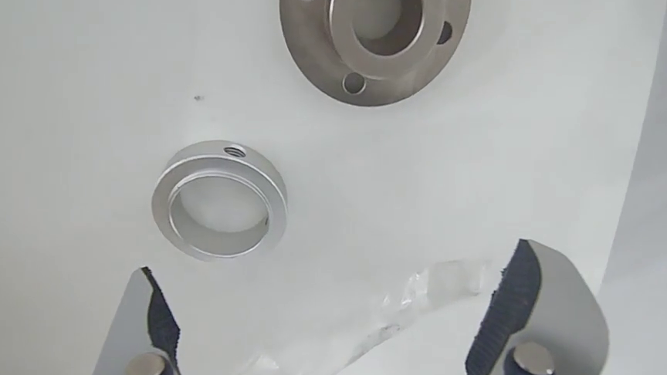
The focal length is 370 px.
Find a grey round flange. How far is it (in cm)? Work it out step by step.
Pixel: (212, 158)
Opposite edges: (152, 200), (286, 200)
Apparent size = 286 - 152 = 134 px
True size ~ 5.1 cm
Distance = focal length * true size / apparent size = 370 * 5.1 / 134 = 14.1 cm
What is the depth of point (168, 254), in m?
0.16
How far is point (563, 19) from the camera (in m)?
0.11
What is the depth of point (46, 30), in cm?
10.4
